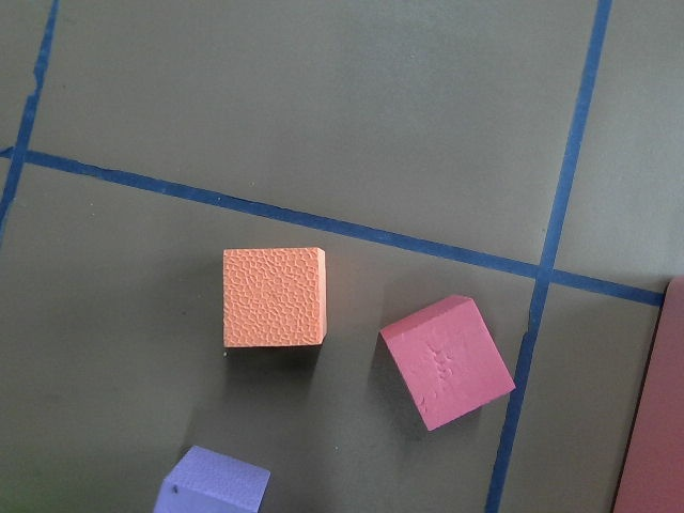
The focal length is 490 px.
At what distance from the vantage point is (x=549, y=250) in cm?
36.1

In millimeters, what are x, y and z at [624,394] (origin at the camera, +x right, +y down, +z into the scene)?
(204, 102, 358)

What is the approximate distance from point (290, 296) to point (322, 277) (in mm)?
30

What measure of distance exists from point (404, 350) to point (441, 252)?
0.299ft

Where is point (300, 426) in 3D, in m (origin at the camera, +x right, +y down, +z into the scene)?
(-0.031, 0.126, 0.361)

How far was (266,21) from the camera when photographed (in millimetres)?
370

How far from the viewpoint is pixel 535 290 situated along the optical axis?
0.361m

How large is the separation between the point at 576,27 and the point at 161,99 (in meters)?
0.313

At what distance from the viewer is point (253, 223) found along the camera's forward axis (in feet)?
1.199

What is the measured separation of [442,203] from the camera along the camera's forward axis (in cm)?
36.3

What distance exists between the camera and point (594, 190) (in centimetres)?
36.2

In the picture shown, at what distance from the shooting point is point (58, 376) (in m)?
0.365

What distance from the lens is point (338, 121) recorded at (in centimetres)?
36.7

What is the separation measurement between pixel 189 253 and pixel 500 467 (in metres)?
0.275

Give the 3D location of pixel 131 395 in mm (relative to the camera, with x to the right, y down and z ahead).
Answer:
(-155, 104, 363)

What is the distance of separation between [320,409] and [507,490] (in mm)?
147

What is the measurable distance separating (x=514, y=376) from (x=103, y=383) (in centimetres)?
30.2

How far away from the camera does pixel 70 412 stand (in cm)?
36.4
